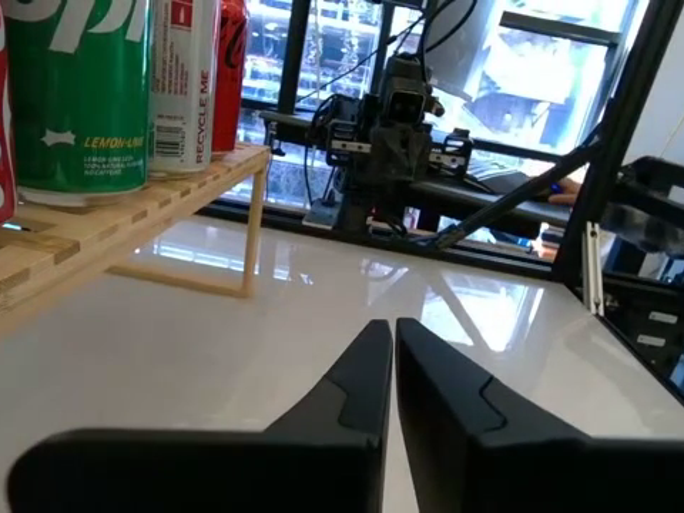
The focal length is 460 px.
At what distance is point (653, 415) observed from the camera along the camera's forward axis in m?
0.44

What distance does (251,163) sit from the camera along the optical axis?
1.301 ft

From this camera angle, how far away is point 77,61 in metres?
0.18

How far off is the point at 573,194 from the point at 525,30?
7.580 feet

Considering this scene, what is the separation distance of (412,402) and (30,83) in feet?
0.60

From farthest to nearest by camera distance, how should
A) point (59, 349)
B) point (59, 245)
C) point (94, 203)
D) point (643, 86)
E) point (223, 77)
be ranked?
point (643, 86), point (59, 349), point (223, 77), point (94, 203), point (59, 245)

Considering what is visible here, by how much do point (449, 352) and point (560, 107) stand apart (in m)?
3.15

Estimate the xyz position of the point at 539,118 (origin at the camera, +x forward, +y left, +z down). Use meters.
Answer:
(2.825, -1.206, -0.840)

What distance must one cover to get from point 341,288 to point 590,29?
2839mm

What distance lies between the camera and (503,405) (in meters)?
0.07

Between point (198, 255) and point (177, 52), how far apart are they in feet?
1.24

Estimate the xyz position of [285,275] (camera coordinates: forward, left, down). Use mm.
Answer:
(586, 72, 25)

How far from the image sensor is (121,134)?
197mm

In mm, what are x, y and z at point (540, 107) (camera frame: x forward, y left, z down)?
(2802, -1205, -902)

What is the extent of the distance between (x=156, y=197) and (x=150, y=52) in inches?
2.67

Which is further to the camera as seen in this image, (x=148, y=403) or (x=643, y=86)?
(x=643, y=86)

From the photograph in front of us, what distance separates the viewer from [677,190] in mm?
811

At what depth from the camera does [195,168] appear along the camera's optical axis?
28.1cm

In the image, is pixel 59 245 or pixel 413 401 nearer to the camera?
pixel 413 401

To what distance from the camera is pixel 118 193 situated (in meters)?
0.21

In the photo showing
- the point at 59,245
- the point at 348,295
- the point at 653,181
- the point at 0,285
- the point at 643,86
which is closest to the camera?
the point at 0,285

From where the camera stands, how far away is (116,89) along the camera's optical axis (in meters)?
0.19

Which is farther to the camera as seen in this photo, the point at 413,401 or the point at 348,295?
the point at 348,295
